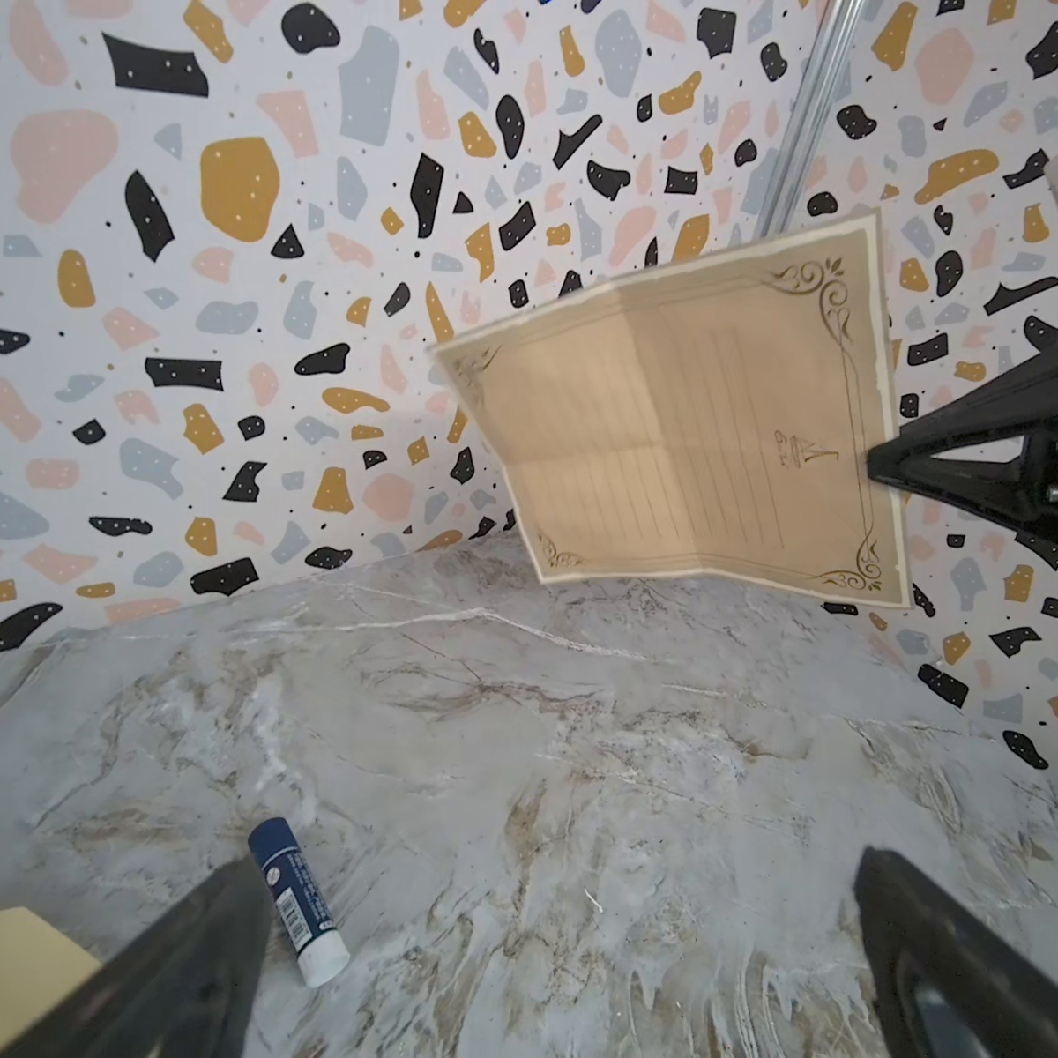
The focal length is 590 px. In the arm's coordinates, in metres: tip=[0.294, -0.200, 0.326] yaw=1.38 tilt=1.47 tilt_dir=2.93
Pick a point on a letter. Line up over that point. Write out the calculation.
Letter: pixel (681, 429)
Spot straight below the gripper: below the image
Offset right in the image ~ 0.069 m
Offset up in the image ~ 0.248 m
Image right, in the arm's axes = (cos(yaw), sin(yaw)) = (cos(1.38), sin(1.38)) = (0.190, 0.982)
Image up, in the arm's axes = (-sin(yaw), cos(yaw)) = (-0.982, 0.190)
Move = offset right * image right + offset up * image up = 0.069 * (0.190, 0.982) + 0.248 * (-0.982, 0.190) = (-0.230, 0.115) m
Goal = tip + move = (0.294, -0.200) + (-0.230, 0.115) = (0.064, -0.085) m
Length of the move = sqrt((-0.230)**2 + 0.115**2) = 0.257 m
Lined up to begin with (within 0.02 m)? 0.257 >= 0.02, so no
